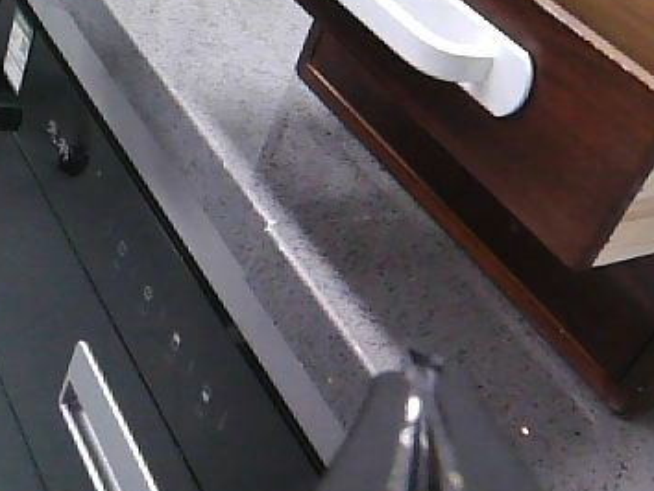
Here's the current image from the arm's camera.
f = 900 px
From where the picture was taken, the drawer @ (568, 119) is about 33.7 centimetres away.
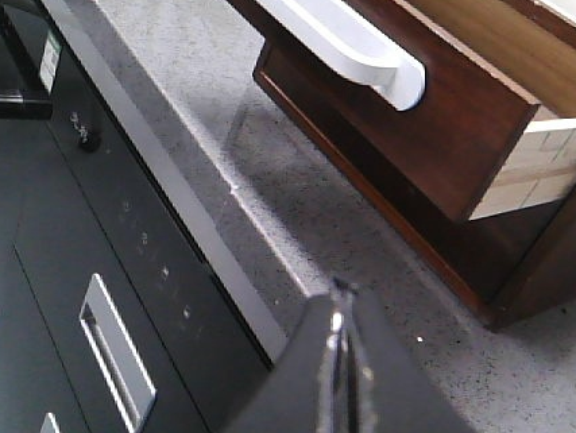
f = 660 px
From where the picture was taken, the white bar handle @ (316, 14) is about 40.3 centimetres away.
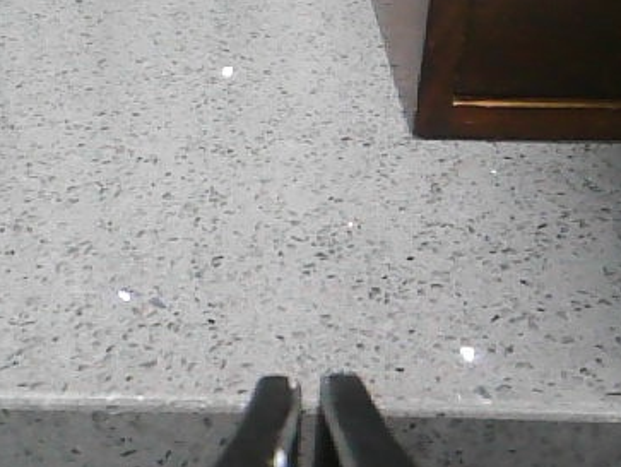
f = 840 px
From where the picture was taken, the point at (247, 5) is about 36.2 centimetres away.
